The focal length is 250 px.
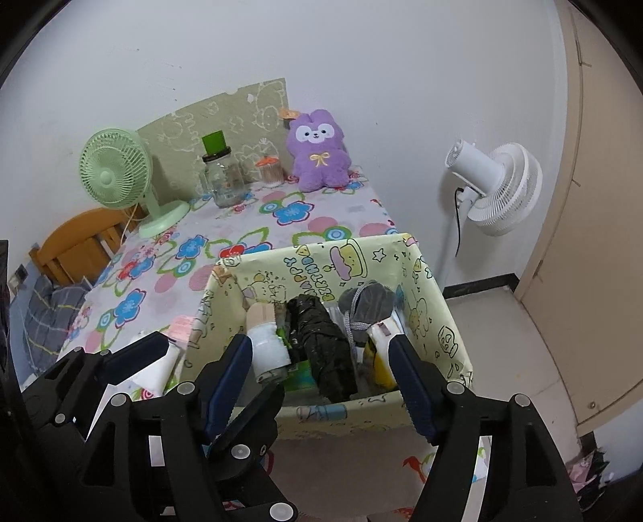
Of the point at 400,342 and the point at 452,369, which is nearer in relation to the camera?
the point at 400,342

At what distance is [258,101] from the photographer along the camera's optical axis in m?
0.51

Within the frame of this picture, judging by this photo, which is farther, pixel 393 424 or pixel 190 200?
pixel 190 200

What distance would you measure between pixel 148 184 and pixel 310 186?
391 millimetres

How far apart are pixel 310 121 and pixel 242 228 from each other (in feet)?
1.05

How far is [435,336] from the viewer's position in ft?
0.54

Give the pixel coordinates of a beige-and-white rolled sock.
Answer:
[267, 347]

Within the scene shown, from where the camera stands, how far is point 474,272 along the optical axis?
3.439 feet

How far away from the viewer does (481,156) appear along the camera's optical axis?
0.48m

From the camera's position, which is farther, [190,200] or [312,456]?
[190,200]

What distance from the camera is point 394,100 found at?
0.53 meters

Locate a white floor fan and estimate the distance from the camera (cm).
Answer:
(494, 188), 50.3 cm

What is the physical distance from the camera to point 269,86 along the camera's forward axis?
0.49 meters

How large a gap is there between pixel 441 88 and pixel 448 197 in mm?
378

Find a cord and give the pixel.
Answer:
[355, 298]

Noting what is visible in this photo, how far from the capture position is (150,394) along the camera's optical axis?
23.3 cm

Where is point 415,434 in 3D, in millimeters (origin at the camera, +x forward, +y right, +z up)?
(177, 87, -143)

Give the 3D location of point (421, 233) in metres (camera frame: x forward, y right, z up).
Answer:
(0.837, 0.369, 0.154)

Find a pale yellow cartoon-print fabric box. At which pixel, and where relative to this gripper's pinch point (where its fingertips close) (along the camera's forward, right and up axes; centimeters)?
[435, 322], offset (3.6, 8.4, 0.2)

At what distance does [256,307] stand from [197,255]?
25.5 centimetres

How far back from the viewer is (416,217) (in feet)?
2.60
